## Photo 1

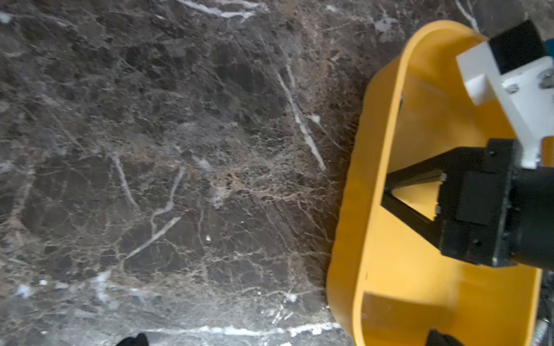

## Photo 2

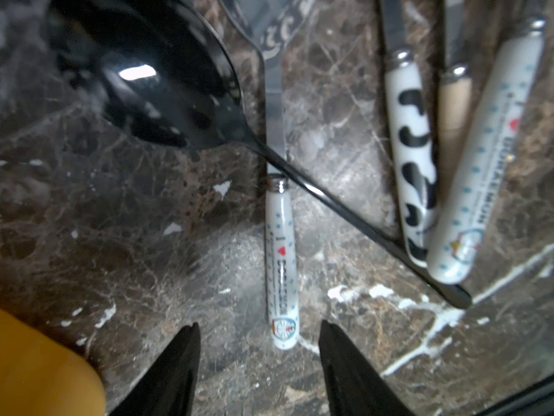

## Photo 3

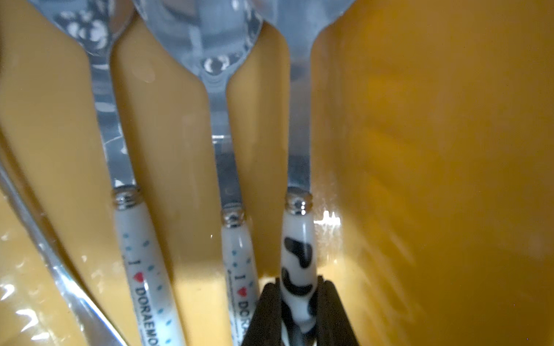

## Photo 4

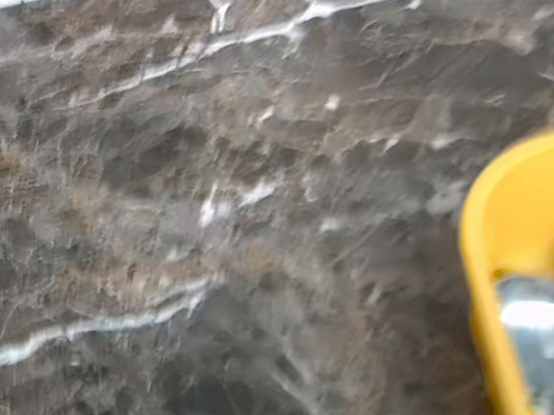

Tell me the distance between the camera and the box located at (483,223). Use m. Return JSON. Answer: {"result_m": 0.24}
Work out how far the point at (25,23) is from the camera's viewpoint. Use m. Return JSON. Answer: {"result_m": 0.45}
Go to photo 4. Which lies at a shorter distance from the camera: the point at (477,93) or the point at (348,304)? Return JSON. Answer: {"result": "point at (348,304)"}
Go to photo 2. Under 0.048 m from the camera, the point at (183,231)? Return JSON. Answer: {"result": false}
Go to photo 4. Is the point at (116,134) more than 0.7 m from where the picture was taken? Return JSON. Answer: {"result": false}
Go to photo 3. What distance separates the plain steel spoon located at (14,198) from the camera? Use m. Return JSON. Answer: {"result_m": 0.09}
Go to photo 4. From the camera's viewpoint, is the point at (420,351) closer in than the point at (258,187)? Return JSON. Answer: {"result": true}
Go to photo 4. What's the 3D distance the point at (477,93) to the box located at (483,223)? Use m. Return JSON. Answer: {"result_m": 0.14}
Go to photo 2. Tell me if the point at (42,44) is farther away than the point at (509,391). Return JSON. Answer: {"result": false}
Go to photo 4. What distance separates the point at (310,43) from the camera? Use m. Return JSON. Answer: {"result_m": 0.39}
